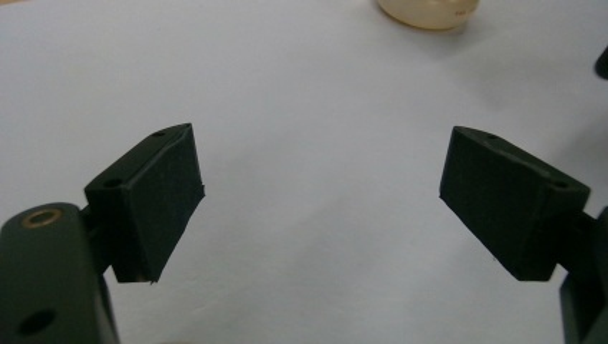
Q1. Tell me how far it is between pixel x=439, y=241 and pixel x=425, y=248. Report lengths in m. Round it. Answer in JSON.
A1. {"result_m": 0.01}

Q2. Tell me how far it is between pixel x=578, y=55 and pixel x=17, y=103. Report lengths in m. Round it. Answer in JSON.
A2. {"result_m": 0.48}

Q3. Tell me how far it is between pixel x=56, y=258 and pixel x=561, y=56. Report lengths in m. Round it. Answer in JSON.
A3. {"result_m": 0.41}

